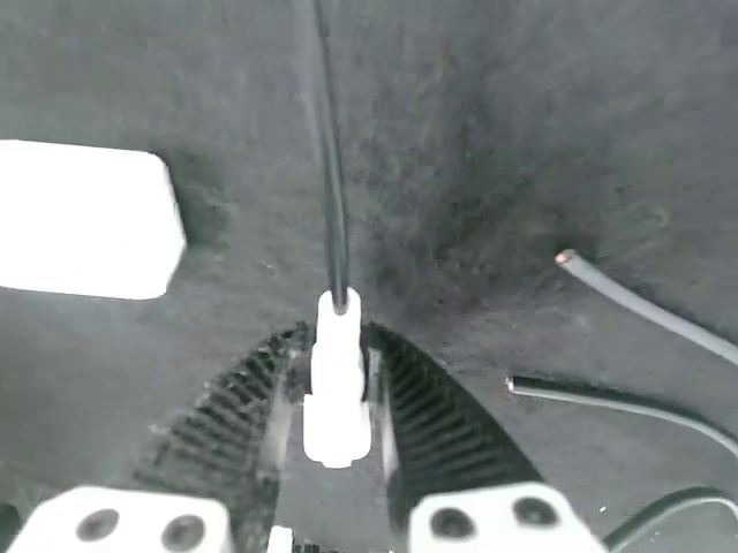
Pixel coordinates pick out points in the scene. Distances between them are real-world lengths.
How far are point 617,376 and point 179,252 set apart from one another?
14.0 cm

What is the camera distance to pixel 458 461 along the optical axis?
0.090m

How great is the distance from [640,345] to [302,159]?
11.4 centimetres

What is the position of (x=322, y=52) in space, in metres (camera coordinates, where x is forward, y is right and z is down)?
(0.104, -0.011, -0.045)

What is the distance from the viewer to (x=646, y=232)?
130mm

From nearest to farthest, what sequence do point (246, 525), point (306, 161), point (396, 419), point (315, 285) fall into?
point (246, 525) < point (396, 419) < point (306, 161) < point (315, 285)

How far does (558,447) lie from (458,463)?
129 millimetres

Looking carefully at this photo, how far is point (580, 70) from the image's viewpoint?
0.338ft

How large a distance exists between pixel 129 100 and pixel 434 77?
0.066 metres

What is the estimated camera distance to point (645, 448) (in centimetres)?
19.6

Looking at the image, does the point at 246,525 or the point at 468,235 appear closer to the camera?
the point at 246,525

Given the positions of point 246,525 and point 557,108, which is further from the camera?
point 557,108

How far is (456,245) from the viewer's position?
13.7 centimetres

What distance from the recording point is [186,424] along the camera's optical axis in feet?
0.312

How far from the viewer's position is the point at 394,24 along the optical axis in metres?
0.100

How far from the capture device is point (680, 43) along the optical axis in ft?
0.323

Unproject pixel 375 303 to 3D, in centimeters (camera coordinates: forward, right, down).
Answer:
(15.3, -0.1, 0.8)

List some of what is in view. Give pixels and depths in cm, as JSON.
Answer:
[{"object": "small white plastic plug", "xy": [338, 403], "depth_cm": 12.6}]
